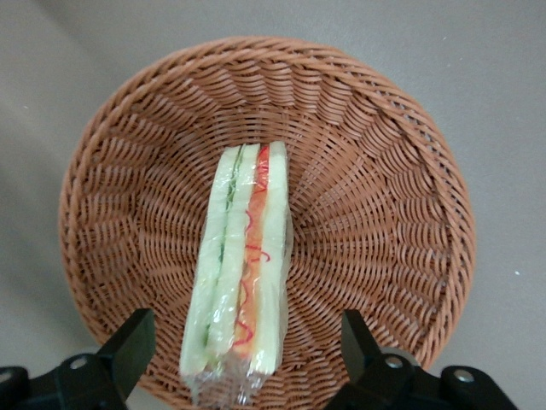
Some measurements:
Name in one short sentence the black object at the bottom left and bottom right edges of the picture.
They are the black fingers of a gripper.
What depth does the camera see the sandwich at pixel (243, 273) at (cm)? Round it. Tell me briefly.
Roughly 19 cm.
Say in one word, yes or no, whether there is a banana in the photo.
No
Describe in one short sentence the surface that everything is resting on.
Everything is resting on a plain, smooth grey surface.
